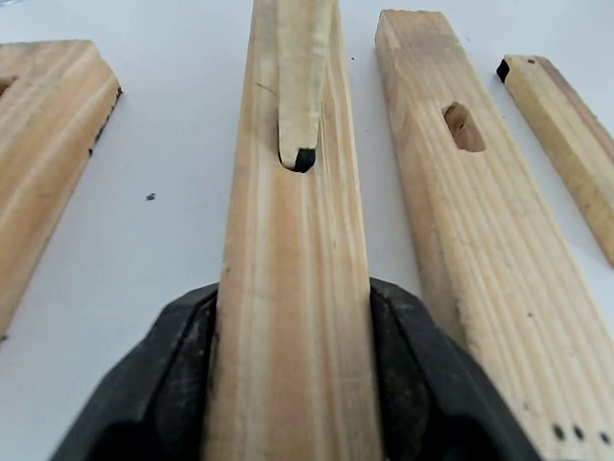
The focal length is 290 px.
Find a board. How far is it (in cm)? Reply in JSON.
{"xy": [504, 287], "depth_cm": 9.0}
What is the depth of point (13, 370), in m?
0.092
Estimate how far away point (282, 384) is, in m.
0.069
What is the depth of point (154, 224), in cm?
11.9
